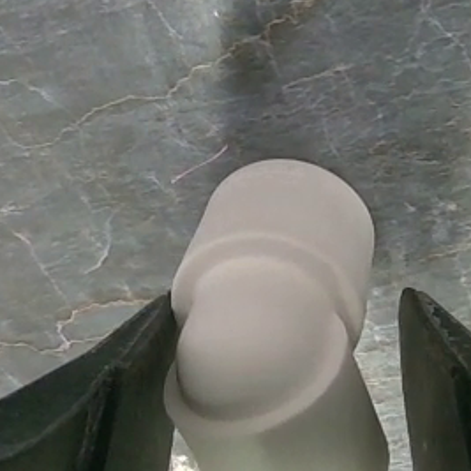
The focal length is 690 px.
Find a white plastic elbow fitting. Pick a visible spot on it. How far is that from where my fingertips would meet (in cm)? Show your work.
Where the fingertips would meet: pixel (291, 309), depth ≈ 14.9 cm
White plastic elbow fitting: pixel (267, 401), depth ≈ 10.8 cm
Forward = object depth − fingertip depth = 10.8 − 14.9 = -4.1 cm
Right of the fingertips ≈ -0.3 cm
Down from the fingertips ≈ 0.9 cm
Straight-line distance = √(forward² + right² + down²) = √((-4.1)² + (-0.3)² + 0.9²) = 4.2 cm
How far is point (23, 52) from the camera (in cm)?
14.0
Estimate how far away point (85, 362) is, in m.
0.10
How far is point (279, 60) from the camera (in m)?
0.13
